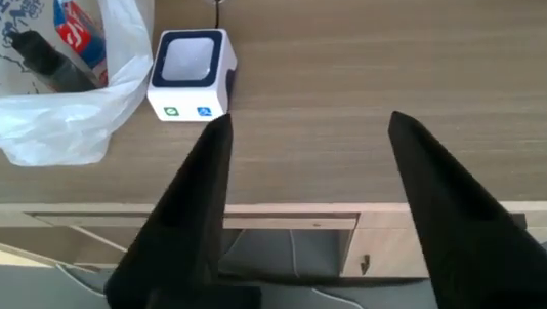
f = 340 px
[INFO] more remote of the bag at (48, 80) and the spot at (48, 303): the spot at (48, 303)
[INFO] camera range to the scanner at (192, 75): 42.8 cm
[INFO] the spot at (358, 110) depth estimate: 44.8 cm
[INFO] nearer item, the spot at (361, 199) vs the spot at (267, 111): the spot at (361, 199)
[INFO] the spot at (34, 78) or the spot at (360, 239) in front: the spot at (34, 78)
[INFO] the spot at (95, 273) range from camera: 109.9 cm
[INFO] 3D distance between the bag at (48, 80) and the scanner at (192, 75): 17.0 cm
